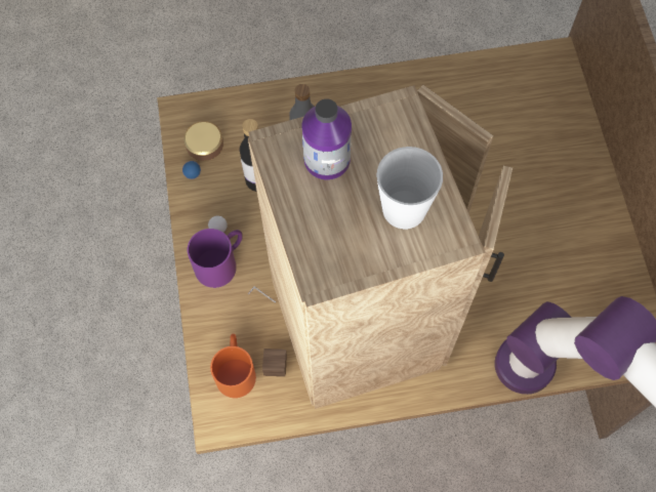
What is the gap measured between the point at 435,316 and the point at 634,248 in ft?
2.179

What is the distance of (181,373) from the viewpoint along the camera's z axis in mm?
2494

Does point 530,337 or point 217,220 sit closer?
point 530,337

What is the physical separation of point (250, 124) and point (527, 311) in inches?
26.81

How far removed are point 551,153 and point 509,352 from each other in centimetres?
48.8

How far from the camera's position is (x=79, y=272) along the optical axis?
102.89 inches

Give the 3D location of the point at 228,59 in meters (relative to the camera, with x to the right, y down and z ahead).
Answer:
(-0.315, -0.586, 2.895)

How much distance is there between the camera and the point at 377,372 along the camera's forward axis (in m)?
1.714

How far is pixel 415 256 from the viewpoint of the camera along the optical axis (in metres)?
1.293

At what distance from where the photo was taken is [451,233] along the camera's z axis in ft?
4.289

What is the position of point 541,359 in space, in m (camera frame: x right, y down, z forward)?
(0.377, 0.200, 1.626)

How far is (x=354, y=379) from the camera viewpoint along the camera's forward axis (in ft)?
5.601

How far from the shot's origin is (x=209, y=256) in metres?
1.945

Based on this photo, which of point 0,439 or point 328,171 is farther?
point 0,439

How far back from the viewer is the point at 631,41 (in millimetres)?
1833

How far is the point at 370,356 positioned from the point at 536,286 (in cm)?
49.6

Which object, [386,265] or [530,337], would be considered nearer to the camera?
[386,265]
